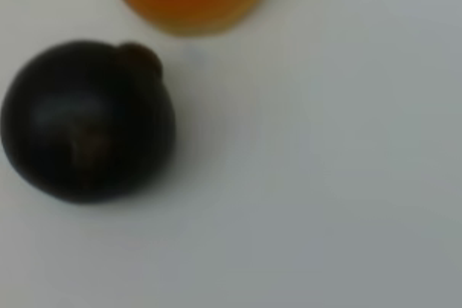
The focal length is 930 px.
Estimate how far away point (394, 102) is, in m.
0.382
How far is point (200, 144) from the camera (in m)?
0.378
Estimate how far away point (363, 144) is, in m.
0.375
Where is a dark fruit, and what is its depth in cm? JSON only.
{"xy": [87, 115], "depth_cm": 32.5}
